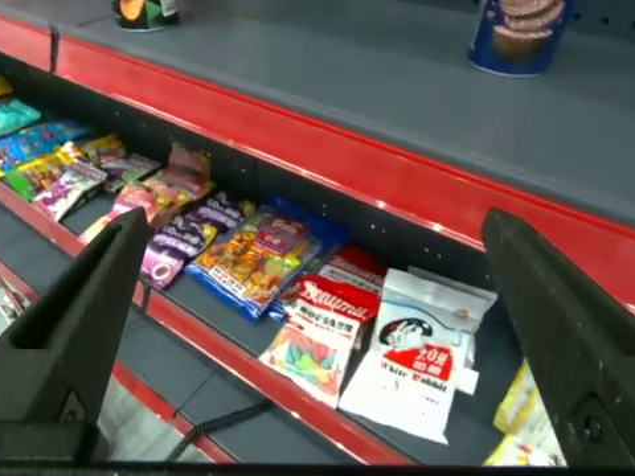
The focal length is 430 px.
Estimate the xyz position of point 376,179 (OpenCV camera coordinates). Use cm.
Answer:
(3.8, -3.8, 28.8)

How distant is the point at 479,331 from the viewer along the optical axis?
653mm

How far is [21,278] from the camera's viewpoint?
3.778ft

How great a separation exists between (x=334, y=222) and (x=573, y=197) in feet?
1.822

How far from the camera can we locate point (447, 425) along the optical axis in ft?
1.865

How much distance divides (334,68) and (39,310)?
0.339m

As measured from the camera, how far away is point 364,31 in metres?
0.455

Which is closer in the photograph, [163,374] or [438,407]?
[438,407]

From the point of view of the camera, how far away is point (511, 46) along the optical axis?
35.4cm

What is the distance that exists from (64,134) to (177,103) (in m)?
0.837

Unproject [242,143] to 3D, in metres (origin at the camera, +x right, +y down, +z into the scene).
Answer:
(-0.057, -0.072, 0.329)

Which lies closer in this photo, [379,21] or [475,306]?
[379,21]

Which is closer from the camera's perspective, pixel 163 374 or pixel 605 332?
pixel 605 332

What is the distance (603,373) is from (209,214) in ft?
2.555

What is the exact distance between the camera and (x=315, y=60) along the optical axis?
383mm

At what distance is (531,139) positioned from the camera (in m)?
0.294

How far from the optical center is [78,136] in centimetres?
101.5

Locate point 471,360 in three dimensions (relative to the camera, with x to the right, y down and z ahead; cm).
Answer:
(20.6, 16.6, 60.4)

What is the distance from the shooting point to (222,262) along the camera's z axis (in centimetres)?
70.7

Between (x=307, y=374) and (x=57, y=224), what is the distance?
1.866 ft

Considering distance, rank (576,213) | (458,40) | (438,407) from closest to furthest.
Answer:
(576,213), (458,40), (438,407)

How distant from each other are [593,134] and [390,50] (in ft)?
0.622

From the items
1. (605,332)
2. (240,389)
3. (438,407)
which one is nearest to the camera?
(605,332)
